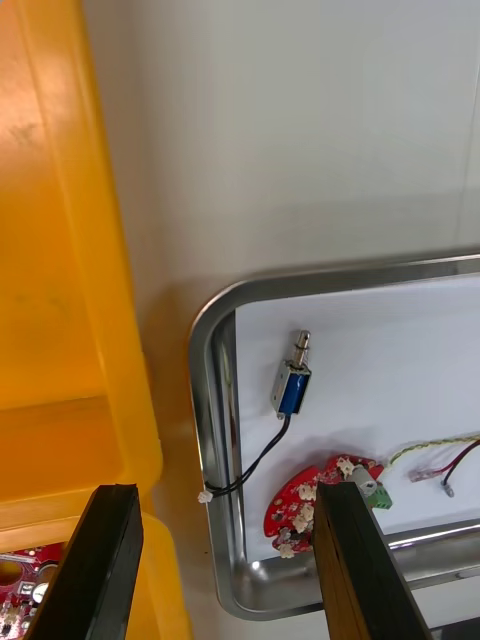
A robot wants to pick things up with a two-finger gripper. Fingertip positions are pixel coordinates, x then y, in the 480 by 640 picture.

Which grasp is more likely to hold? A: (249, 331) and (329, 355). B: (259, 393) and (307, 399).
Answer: B

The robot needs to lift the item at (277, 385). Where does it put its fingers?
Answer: [[255, 387], [313, 395]]

